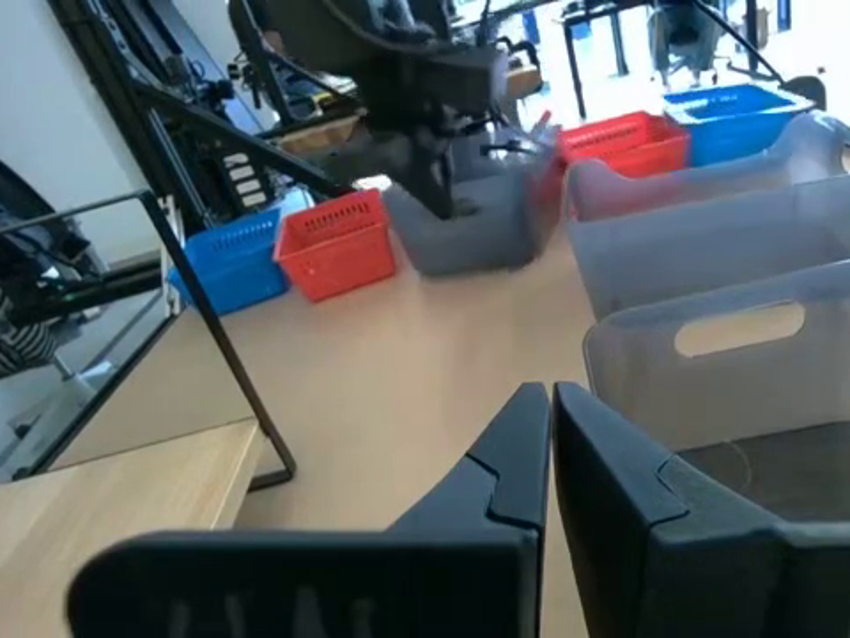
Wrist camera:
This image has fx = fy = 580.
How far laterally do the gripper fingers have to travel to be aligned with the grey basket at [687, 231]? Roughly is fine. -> Right by 10 centimetres.
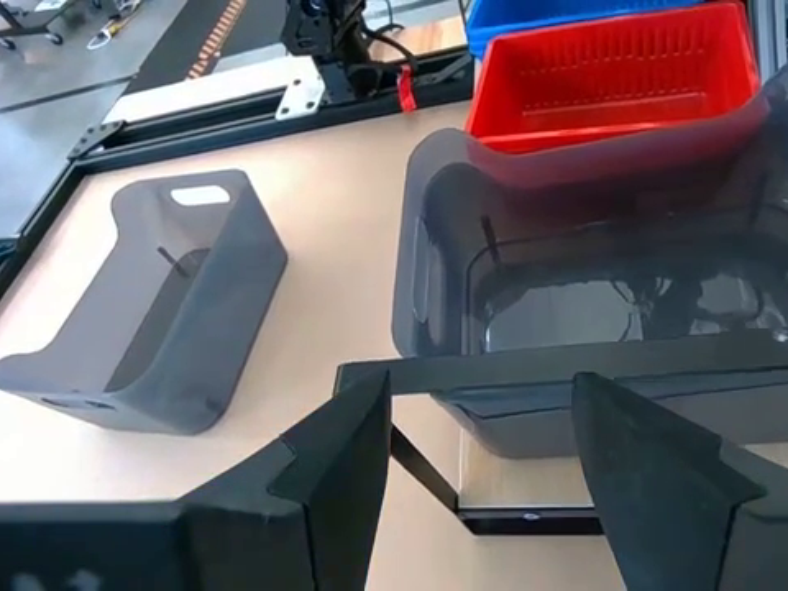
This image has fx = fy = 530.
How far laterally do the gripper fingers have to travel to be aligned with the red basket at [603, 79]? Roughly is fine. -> Right by 11 centimetres.
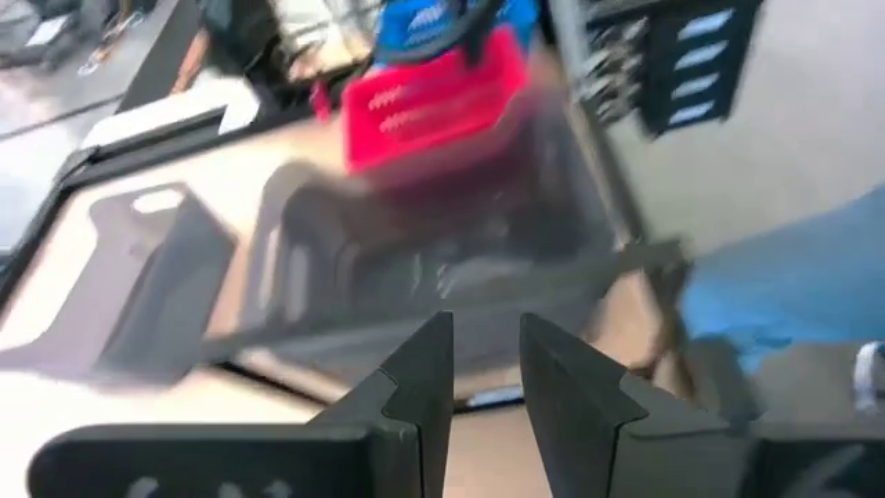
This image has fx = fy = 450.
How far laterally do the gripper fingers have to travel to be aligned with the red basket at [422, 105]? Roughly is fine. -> Left by 3 centimetres.
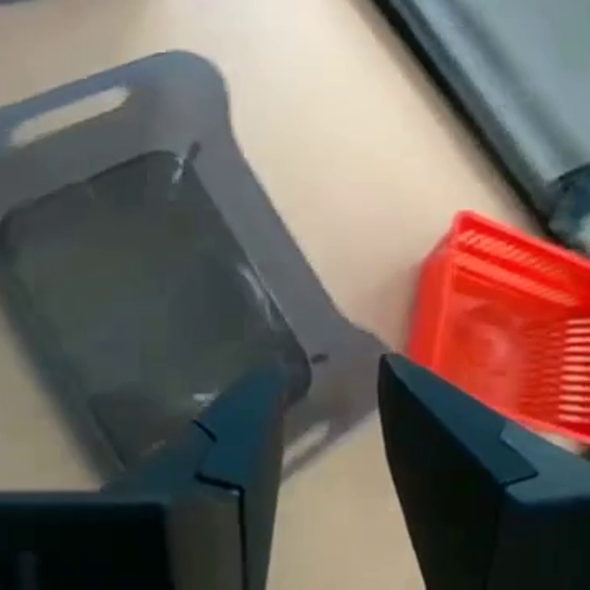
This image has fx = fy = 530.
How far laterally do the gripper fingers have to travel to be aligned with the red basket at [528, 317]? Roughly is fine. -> Right by 15 centimetres.
